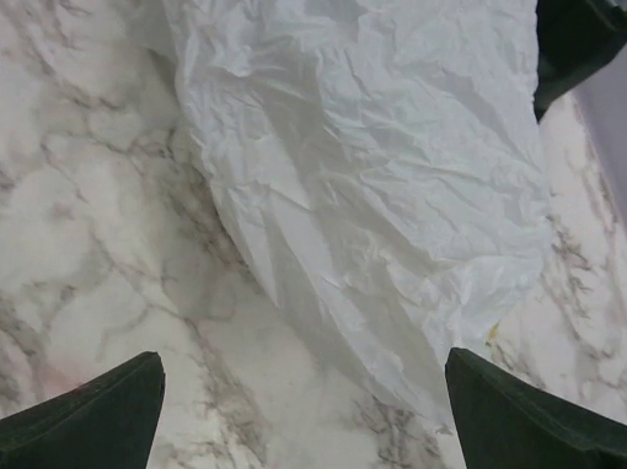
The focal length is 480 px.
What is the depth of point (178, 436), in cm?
37.5
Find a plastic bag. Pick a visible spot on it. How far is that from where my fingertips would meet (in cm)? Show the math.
Where the fingertips would meet: pixel (303, 361), depth ≈ 14.9 cm
Plastic bag: pixel (364, 129), depth ≈ 19.7 cm
Forward = object depth - fingertip depth = 19.7 - 14.9 = 4.8 cm
Right of the fingertips ≈ 2.3 cm
Down from the fingertips ≈ -8.8 cm
Total distance = sqrt(forward^2 + right^2 + down^2) = sqrt(4.8^2 + 2.3^2 + (-8.8)^2) = 10.3 cm
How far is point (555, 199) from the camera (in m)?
0.54
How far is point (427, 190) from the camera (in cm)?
19.9
